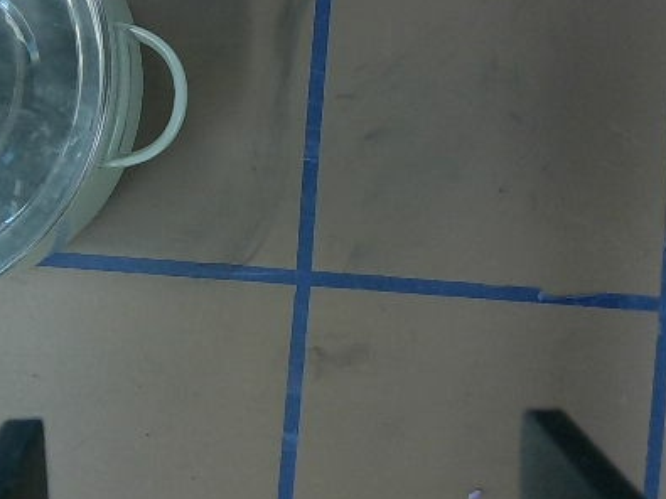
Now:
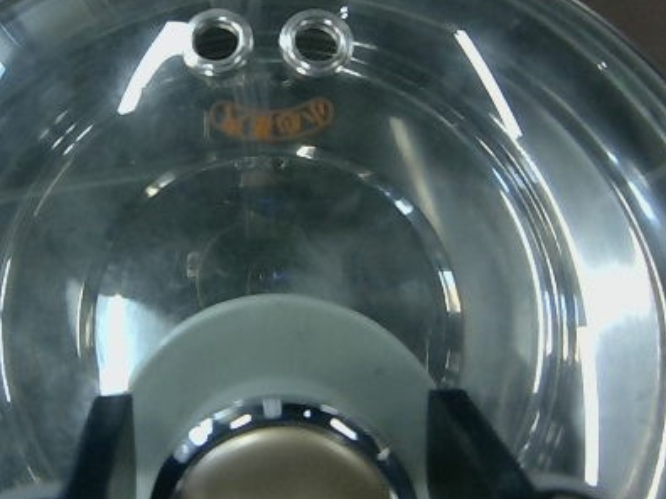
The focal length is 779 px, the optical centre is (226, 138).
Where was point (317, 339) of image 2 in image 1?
out of view
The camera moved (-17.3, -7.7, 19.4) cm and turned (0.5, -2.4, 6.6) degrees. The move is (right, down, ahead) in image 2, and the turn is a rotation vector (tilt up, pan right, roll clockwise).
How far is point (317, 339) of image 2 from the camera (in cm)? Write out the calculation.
Same point in image 1: out of view, so can't triangulate
Estimated depth: about 15.1 cm
